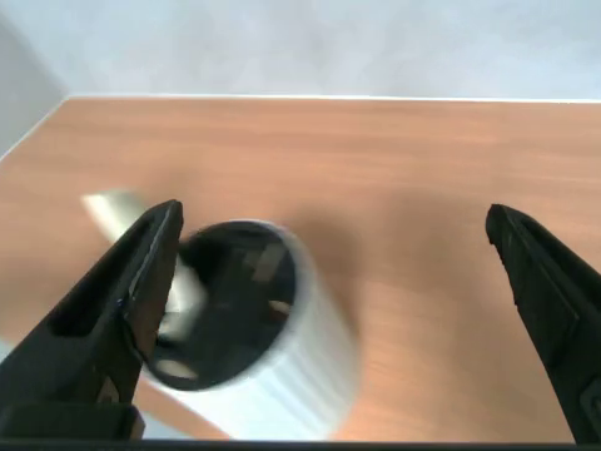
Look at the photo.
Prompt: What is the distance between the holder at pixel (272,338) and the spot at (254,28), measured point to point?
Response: Around 0.57m

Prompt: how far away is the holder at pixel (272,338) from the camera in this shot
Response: Around 0.30m

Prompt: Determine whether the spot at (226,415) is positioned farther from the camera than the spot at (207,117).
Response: No

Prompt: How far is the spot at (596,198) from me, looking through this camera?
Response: Around 0.51m

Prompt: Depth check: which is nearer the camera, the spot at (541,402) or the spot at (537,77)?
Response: The spot at (541,402)

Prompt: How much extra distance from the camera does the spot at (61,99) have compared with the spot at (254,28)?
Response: Around 0.42m

